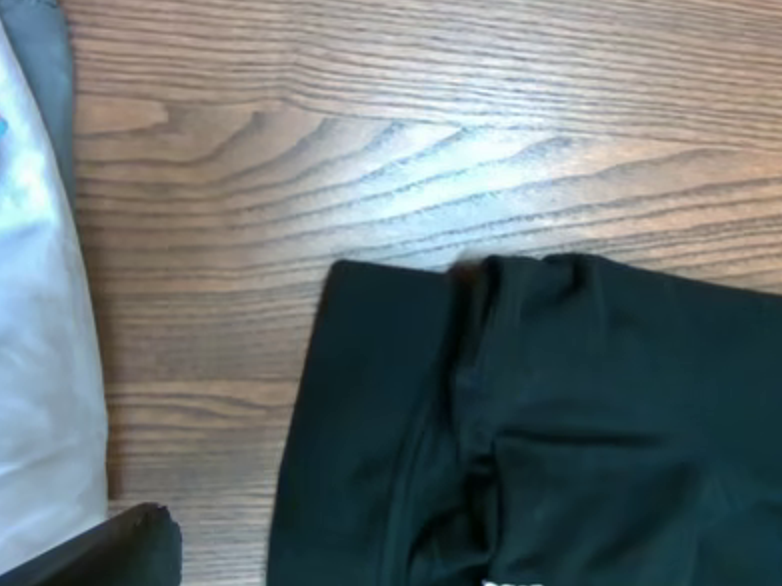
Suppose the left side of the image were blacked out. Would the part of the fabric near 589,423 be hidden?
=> no
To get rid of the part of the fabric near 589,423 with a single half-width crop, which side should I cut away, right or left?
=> right
